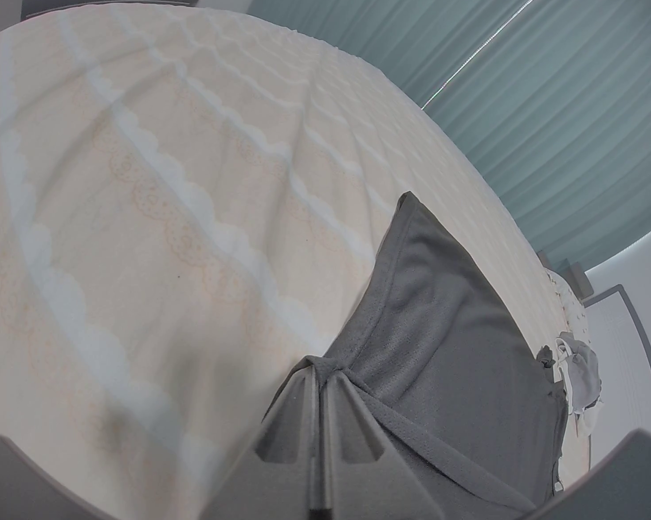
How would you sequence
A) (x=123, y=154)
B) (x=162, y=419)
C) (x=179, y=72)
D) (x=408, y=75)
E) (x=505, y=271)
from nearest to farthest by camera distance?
(x=162, y=419), (x=123, y=154), (x=179, y=72), (x=505, y=271), (x=408, y=75)

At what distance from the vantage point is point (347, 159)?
22.2 centimetres

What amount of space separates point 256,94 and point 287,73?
128 mm

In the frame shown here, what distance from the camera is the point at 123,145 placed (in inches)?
3.76

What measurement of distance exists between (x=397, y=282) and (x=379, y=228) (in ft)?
0.16

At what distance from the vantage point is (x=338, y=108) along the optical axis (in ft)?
0.96

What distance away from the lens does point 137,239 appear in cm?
8.5

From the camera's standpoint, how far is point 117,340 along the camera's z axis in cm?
6.5

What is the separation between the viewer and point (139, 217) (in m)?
0.09

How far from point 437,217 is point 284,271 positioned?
0.25 metres

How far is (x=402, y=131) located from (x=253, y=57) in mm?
319

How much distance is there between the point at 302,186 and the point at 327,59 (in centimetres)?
55.4

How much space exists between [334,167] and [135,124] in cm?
16.0

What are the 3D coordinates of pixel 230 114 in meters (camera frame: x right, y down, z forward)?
(-0.077, -0.118, 0.158)

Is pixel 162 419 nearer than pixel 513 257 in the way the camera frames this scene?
Yes

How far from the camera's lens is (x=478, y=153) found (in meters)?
1.24

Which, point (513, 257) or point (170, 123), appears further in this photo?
point (513, 257)

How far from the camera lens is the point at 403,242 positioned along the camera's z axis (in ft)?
0.65

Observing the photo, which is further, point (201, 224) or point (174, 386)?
point (201, 224)

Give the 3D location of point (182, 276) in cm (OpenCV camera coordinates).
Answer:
(-6.3, 0.8, 9.1)

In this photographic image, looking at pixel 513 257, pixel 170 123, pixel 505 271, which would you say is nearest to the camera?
pixel 170 123

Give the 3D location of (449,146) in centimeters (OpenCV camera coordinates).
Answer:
(48.0, -43.3, 77.0)

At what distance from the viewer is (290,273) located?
0.410ft
